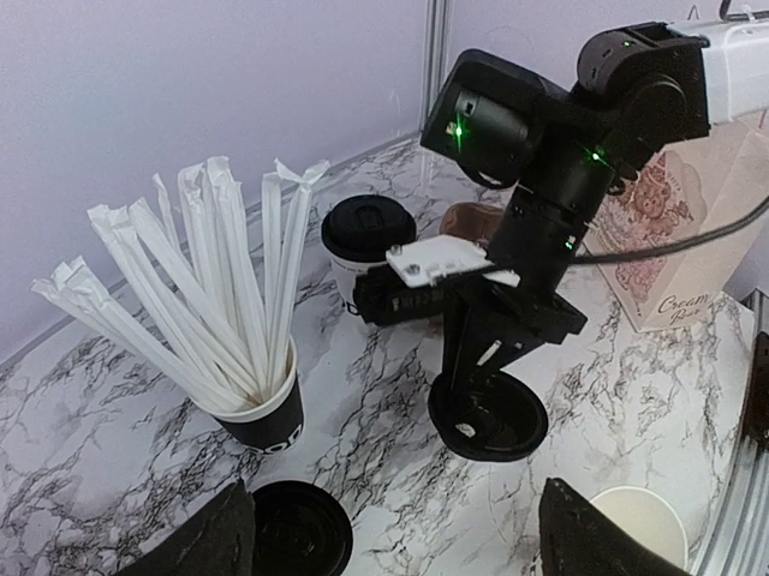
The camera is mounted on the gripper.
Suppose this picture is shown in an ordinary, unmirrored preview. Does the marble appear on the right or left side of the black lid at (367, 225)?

left

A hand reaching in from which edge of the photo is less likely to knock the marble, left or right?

right

